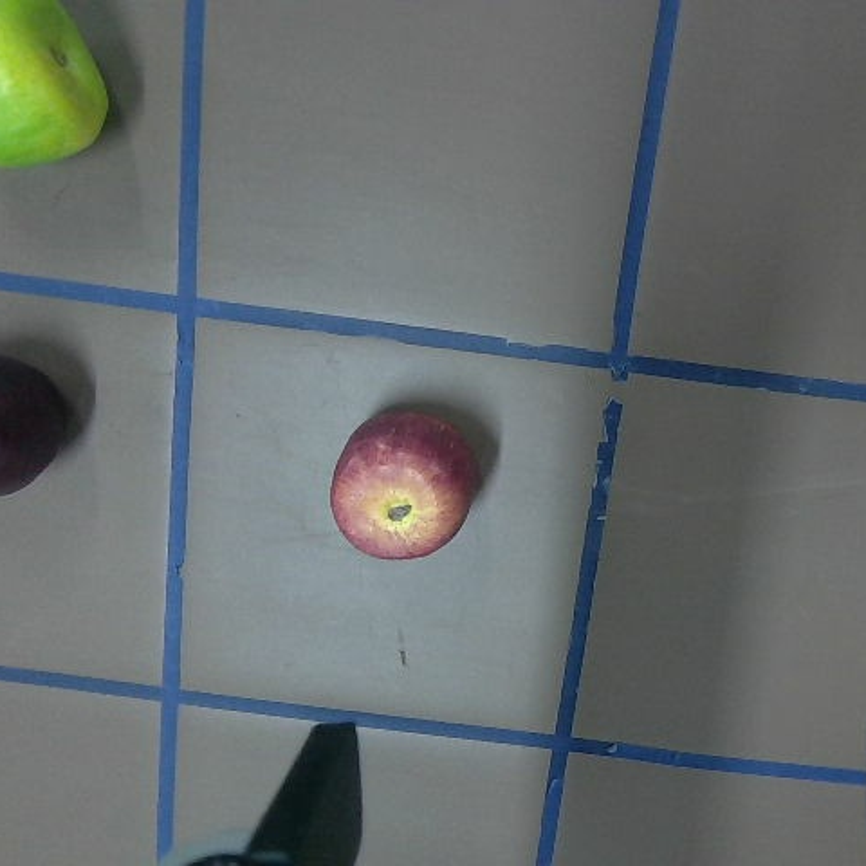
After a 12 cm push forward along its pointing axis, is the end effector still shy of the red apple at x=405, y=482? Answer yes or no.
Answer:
Yes.
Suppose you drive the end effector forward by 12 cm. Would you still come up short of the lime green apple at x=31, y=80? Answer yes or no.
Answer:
Yes.
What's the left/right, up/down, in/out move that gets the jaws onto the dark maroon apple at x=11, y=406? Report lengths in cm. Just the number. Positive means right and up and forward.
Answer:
(-28.4, +4.2, +26.7)
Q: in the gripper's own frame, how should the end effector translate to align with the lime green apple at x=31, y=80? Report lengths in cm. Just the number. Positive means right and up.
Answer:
(-24.4, +19.2)
